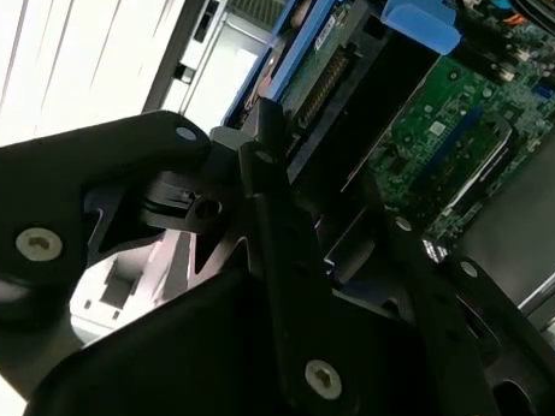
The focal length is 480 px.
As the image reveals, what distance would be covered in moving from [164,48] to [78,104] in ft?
0.80

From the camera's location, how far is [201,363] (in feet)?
0.23

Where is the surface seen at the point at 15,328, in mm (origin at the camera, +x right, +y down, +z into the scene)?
(-37, 17, 68)

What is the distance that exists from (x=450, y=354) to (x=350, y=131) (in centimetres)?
6.5

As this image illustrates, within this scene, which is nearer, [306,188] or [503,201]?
[306,188]

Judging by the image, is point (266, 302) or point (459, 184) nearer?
point (266, 302)

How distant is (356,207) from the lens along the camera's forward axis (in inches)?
5.12

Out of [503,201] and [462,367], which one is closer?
[462,367]

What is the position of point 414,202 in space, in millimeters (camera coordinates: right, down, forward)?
(140, -6, 487)

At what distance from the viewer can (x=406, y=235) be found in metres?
0.12

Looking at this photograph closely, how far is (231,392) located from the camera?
0.220 ft

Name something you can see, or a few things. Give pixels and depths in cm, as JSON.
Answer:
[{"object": "disk", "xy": [350, 63], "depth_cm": 12.3}]

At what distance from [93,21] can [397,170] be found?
1.092ft

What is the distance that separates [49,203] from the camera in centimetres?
7.5

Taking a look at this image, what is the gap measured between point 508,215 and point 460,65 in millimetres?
160

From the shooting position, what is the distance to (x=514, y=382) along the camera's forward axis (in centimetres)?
9.8

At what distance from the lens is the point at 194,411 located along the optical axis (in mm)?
63

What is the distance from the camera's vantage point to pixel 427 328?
0.09 meters
